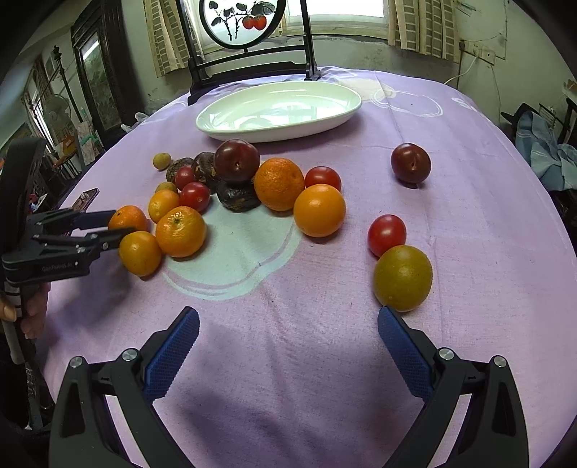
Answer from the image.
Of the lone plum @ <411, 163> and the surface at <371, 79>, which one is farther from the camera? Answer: the surface at <371, 79>
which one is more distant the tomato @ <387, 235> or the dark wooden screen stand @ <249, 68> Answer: the dark wooden screen stand
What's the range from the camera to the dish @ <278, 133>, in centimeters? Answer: around 22.3 cm
